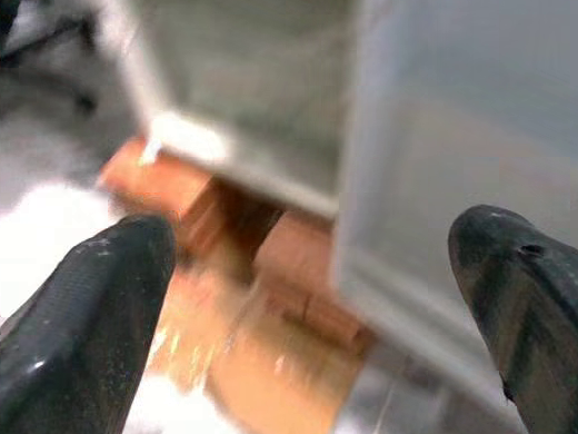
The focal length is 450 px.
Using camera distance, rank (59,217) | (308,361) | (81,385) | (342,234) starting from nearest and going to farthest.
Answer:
(81,385) → (342,234) → (308,361) → (59,217)

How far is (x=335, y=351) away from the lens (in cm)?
84.8

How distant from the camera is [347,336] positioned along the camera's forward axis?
795 millimetres

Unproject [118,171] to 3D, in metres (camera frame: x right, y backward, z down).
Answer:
(-0.325, -0.858, -0.085)

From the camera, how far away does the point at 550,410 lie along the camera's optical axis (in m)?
0.07

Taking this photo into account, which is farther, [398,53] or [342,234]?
[342,234]

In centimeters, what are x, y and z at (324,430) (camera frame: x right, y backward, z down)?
(5.9, -76.5, 36.0)

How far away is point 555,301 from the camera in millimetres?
66

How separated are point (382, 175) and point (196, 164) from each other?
46.0cm

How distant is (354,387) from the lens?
0.82 meters

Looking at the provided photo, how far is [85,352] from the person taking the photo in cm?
6.1

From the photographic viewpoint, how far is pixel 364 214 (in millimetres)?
487

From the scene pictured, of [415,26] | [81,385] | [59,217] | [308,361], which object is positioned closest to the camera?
[81,385]

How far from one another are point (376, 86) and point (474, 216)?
10.11 inches

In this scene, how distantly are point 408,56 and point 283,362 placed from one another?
0.64 metres

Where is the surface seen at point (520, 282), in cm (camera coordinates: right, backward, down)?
(3.8, -7.3, 1.1)

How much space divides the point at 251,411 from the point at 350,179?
54.0 cm

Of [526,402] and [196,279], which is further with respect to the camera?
[196,279]

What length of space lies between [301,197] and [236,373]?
0.35 m

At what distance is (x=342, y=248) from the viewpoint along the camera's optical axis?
511 millimetres

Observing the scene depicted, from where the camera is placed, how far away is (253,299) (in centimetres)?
90.9

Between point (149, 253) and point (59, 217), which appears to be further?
point (59, 217)

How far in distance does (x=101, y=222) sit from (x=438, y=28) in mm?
894
